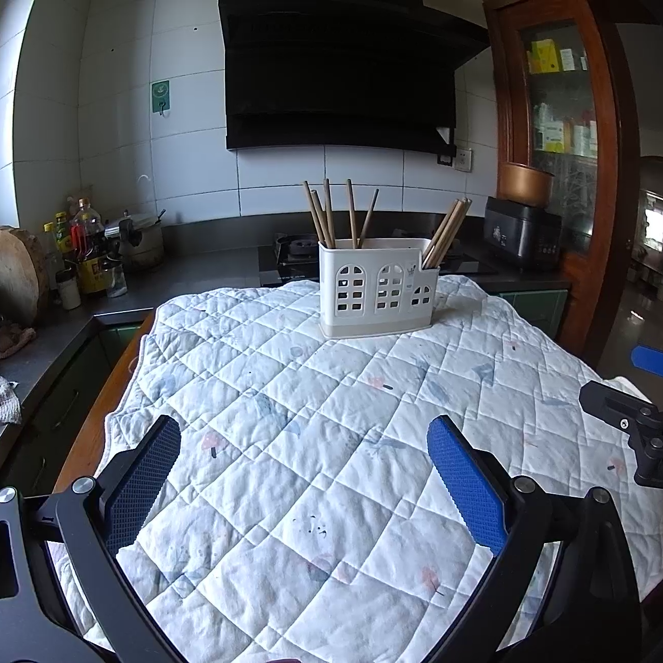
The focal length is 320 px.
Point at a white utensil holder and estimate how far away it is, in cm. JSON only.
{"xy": [375, 288], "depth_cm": 45.8}
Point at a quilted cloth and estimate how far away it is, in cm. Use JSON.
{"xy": [304, 530], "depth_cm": 21.7}
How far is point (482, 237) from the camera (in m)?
1.258
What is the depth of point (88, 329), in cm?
63.4
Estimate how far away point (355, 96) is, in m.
0.881
